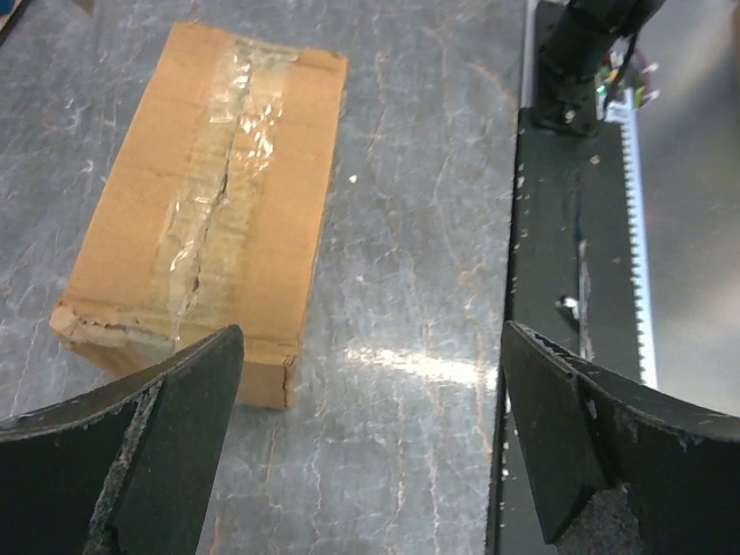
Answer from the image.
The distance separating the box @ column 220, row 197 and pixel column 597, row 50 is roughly 415 mm.
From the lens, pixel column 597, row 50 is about 449 mm away.
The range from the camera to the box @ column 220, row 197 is 235 mm.
